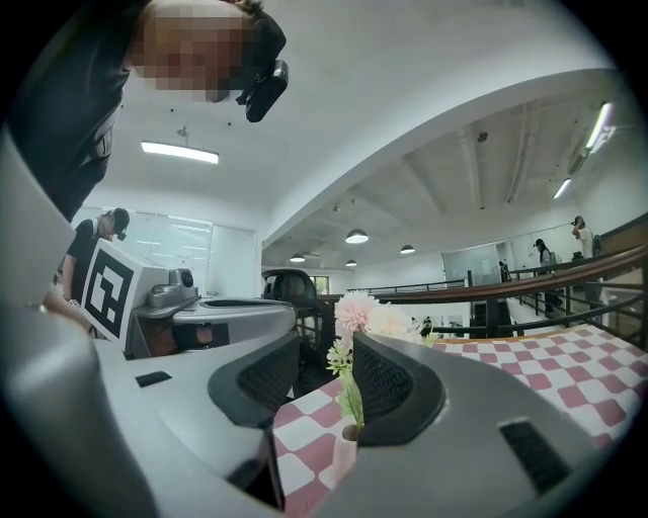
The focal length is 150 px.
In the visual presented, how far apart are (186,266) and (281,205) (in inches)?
81.60

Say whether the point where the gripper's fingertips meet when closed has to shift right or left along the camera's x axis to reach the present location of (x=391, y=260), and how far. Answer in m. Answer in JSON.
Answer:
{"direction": "right", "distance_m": 2.580}

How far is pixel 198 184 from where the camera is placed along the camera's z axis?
8.135ft

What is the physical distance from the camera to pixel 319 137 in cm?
188.3

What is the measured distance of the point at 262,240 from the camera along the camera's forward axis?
3.197m

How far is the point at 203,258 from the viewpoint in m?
2.423

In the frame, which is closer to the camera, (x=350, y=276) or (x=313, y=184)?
(x=313, y=184)

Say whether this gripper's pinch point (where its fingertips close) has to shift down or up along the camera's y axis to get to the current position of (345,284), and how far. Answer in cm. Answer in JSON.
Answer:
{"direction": "down", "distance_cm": 108.3}

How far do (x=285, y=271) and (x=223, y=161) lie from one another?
10.577 feet

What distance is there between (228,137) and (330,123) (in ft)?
6.033

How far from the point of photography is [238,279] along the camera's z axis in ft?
9.284

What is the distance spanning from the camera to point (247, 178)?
9.791 ft

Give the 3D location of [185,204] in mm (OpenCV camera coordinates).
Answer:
(-2764, -1044, 2322)

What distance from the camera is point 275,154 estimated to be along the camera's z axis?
8.406ft

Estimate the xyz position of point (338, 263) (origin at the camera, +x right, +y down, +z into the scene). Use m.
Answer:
(0.539, 0.246, 6.069)

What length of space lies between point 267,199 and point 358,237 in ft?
7.479

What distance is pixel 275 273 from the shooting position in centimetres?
69.4

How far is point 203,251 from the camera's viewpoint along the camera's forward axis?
243.6cm

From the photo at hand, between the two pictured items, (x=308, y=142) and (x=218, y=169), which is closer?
(x=308, y=142)

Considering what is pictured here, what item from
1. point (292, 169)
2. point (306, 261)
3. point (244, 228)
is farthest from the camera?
point (306, 261)

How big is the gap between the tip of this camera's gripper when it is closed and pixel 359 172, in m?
1.549

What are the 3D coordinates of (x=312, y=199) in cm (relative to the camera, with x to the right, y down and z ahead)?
(-15.6, -70.1, 178.7)

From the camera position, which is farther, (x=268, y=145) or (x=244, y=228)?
(x=244, y=228)

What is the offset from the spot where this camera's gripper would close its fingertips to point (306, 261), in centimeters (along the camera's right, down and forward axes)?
(-69.4, 10.1, 552.4)

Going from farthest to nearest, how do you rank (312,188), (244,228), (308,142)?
(244,228), (308,142), (312,188)

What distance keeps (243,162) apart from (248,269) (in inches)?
87.27

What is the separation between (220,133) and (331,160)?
2.187 metres
